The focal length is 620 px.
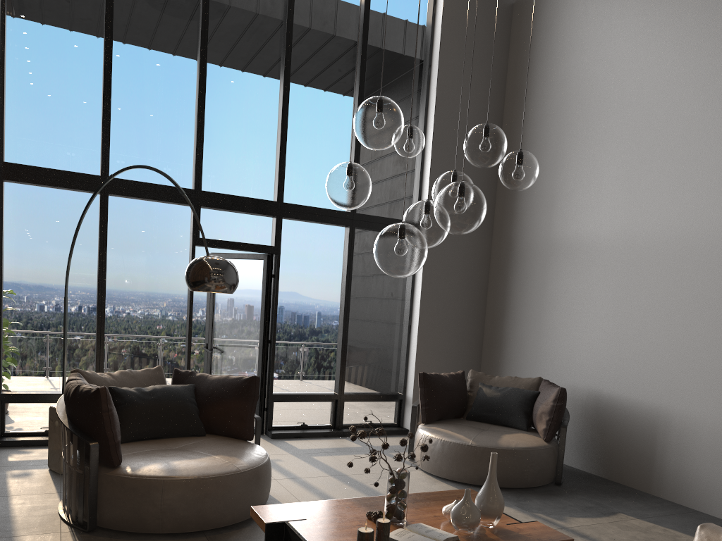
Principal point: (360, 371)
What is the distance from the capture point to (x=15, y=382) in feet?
18.8

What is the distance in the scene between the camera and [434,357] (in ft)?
24.2

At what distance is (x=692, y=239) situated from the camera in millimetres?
5160

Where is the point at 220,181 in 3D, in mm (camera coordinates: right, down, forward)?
(-1440, -1942, 6319)

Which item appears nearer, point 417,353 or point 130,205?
point 130,205

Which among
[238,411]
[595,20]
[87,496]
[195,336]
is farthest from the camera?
[195,336]

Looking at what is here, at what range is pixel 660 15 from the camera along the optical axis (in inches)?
216

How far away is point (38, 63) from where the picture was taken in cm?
551

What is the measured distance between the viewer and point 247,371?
6.87m

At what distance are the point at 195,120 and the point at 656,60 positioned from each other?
433 cm

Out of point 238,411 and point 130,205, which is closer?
point 238,411

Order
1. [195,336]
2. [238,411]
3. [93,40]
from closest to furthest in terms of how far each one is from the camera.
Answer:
[238,411] < [93,40] < [195,336]

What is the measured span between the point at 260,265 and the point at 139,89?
6.62 ft

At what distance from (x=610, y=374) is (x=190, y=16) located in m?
5.34

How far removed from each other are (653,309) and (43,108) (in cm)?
576

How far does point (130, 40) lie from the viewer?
5801 millimetres

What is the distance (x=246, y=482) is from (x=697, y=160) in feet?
14.7

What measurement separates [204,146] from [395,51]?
251cm

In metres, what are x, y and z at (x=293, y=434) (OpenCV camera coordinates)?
(-0.74, 0.70, 6.74)

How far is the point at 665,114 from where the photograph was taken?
541 centimetres

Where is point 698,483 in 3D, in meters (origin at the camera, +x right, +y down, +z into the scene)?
(2.77, 0.93, 5.08)

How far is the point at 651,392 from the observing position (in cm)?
549

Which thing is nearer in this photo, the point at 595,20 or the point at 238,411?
the point at 238,411
